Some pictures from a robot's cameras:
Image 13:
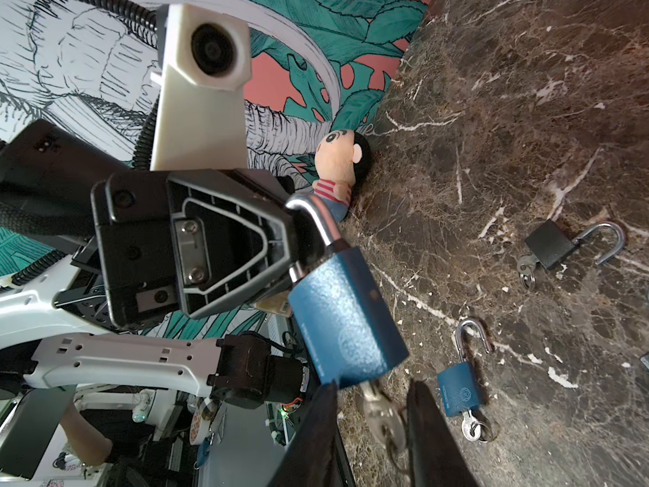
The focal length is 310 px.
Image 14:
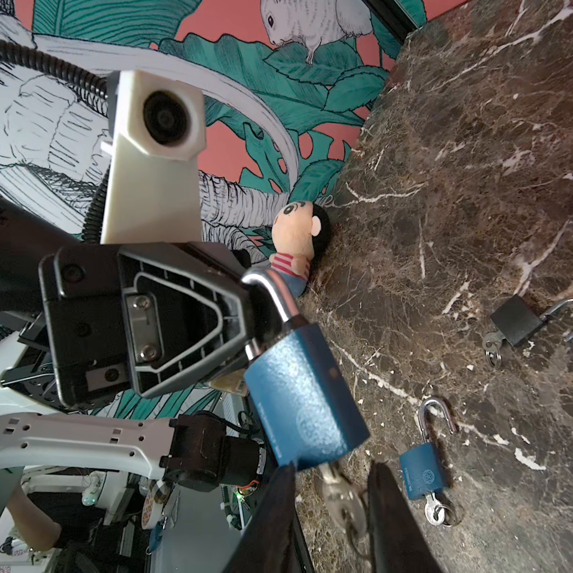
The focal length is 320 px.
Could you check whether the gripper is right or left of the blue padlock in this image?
left
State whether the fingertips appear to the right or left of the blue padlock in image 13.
left
